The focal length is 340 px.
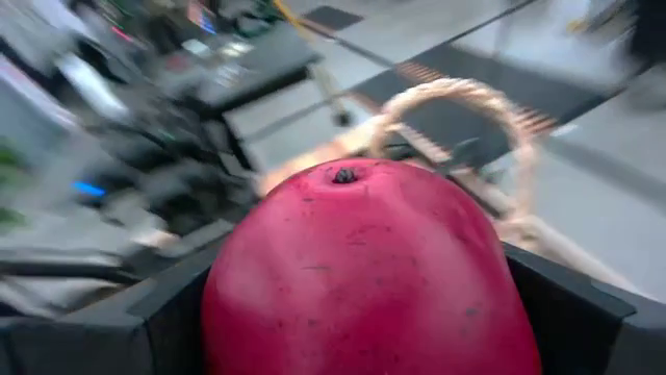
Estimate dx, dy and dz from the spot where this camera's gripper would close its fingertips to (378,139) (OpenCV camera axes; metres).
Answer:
(0.024, -0.055, 0.135)

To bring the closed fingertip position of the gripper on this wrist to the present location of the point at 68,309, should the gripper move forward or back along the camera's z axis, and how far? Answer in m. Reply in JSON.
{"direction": "forward", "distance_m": 0.381}

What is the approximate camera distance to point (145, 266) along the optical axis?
1.194ft

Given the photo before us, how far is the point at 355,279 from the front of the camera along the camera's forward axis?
0.205 feet

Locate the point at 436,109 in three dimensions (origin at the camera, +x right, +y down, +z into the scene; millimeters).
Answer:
(649, -485, 2062)

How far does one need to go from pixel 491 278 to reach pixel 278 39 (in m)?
1.06

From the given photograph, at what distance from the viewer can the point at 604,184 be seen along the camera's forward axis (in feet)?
4.69

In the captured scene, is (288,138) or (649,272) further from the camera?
(288,138)

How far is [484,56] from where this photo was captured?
2483mm

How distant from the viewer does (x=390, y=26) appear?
11.235 feet

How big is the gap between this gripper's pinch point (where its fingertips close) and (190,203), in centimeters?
32.2

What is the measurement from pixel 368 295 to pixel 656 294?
149.4 centimetres

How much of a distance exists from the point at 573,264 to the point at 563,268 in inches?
16.63

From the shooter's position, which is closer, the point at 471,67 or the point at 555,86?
the point at 555,86

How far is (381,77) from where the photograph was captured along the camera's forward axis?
8.828 ft

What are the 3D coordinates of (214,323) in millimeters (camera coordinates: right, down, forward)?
(-24, 28, 70)

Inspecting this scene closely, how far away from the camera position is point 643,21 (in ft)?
5.84

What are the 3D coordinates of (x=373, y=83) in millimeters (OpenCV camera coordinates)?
(336, -830, 2661)

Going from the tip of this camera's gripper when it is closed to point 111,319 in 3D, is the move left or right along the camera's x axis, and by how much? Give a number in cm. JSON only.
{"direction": "left", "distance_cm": 4.7}

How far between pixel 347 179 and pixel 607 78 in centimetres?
251.2

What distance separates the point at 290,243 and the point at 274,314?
0.045 ft

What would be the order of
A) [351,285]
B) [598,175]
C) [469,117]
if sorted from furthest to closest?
[469,117] → [598,175] → [351,285]

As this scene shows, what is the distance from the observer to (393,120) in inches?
9.27

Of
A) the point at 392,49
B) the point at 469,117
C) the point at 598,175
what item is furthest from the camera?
the point at 392,49

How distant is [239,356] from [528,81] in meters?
2.52

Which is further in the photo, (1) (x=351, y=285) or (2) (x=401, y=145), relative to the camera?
(2) (x=401, y=145)

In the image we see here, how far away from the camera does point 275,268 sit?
0.07 meters
